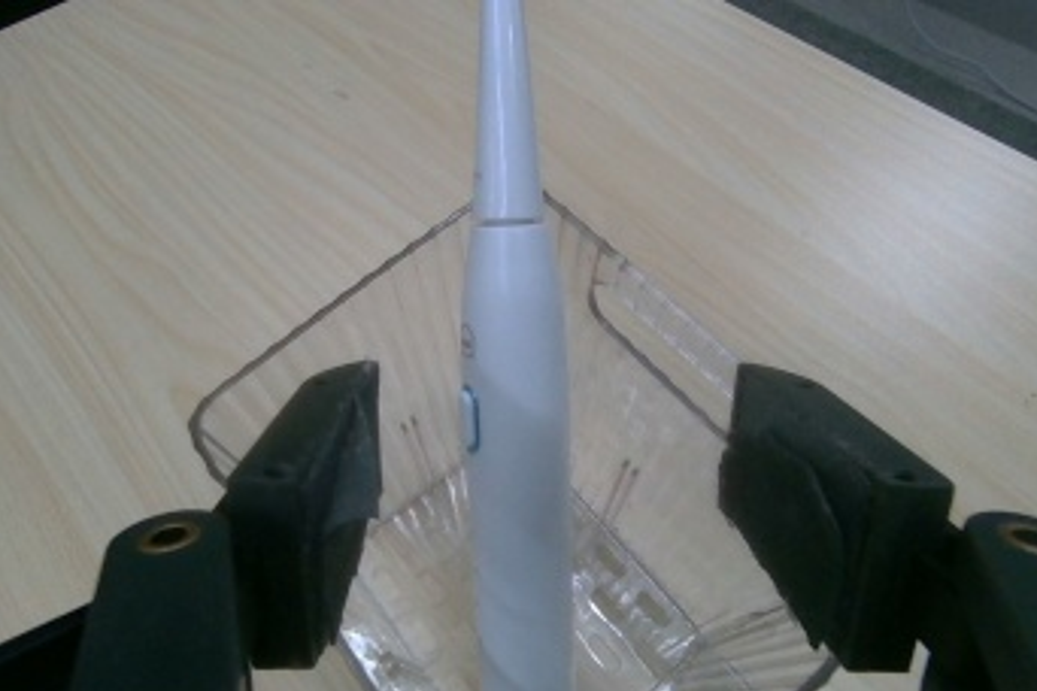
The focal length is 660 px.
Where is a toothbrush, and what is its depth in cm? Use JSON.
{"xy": [513, 398], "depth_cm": 13.9}
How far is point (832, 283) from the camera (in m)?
0.271
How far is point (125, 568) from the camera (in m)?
0.061
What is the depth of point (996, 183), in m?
0.297
